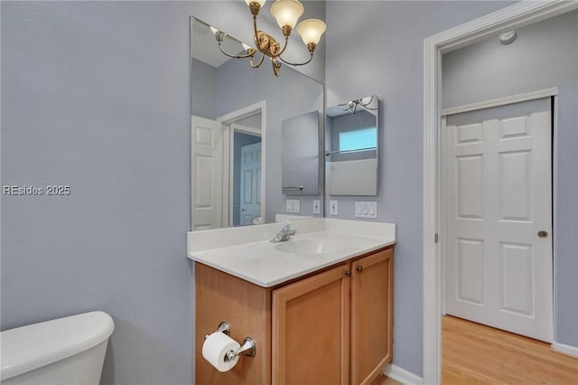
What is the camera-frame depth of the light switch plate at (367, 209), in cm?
178.9
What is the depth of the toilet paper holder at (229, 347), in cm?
94.2
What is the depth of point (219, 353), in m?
0.912
